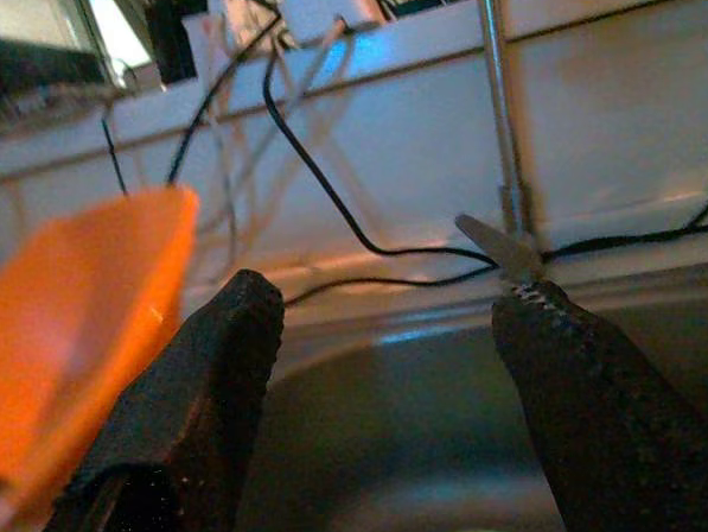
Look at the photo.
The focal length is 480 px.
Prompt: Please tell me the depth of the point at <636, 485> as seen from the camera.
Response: 5.9 centimetres.

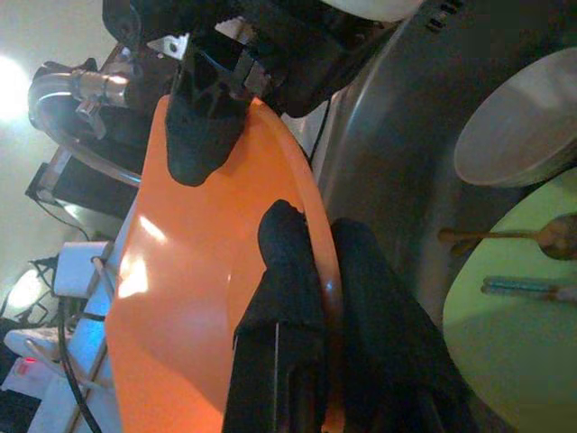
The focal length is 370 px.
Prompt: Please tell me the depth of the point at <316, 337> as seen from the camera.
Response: 6.1 centimetres.

